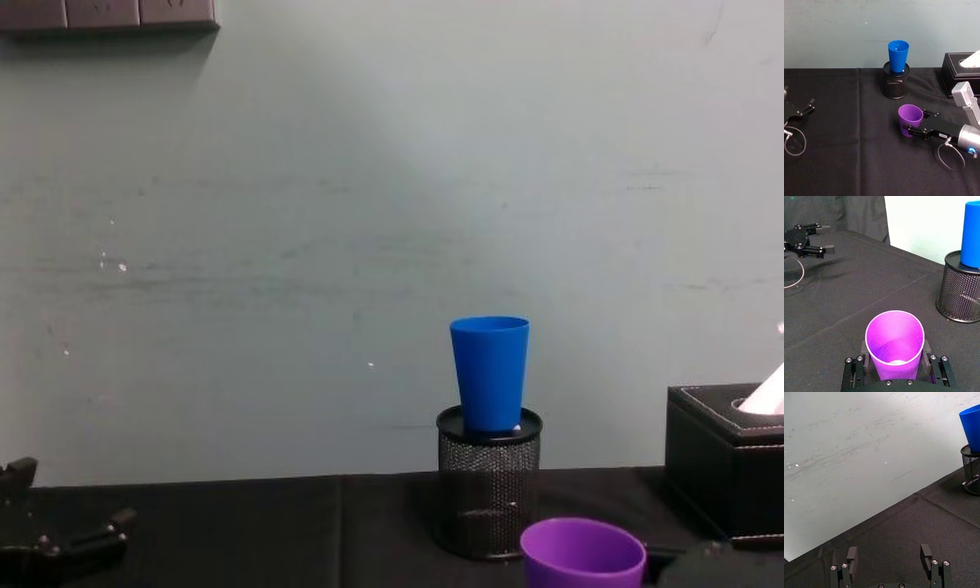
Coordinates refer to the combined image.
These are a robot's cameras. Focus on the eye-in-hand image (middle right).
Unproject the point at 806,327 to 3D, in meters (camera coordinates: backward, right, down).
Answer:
(-0.290, -0.136, 0.060)

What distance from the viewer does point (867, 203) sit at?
80.6cm

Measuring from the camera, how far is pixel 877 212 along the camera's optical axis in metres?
0.837

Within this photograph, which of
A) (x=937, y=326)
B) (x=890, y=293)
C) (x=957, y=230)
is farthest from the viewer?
(x=957, y=230)

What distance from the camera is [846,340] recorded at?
0.860 ft

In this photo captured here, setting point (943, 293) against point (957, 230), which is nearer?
point (943, 293)

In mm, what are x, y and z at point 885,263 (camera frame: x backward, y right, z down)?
(-488, 9, -94)

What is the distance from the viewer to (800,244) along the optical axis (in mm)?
335

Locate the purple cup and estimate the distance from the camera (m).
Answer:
(894, 335), 0.175 m

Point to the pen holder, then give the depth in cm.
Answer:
(967, 292), 24.2 cm

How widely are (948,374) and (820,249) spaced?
1.073ft

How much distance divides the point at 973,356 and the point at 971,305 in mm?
77

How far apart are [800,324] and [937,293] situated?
0.931 feet

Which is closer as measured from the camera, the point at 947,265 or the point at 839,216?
the point at 947,265

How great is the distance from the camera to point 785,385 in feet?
0.685

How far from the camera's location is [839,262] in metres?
0.514

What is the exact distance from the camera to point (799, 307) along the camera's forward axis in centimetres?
33.7

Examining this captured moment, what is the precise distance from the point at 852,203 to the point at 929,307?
712mm

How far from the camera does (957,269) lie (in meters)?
0.233
